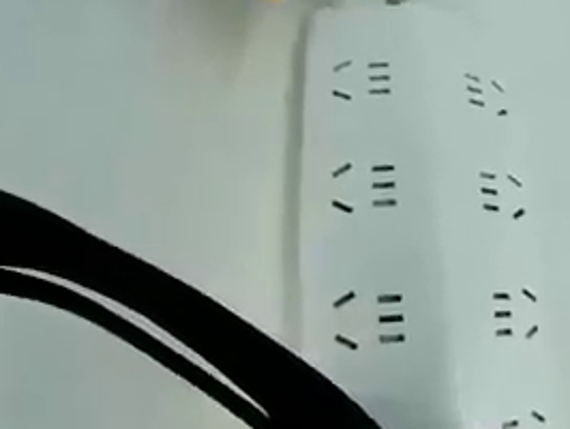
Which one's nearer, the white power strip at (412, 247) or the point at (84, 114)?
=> the white power strip at (412, 247)
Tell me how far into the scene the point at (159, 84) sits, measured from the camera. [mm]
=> 200 mm
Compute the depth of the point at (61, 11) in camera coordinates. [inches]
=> 8.5 in
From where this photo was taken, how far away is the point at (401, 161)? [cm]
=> 16.7 cm
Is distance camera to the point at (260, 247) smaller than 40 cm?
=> yes
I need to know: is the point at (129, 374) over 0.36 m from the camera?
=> no
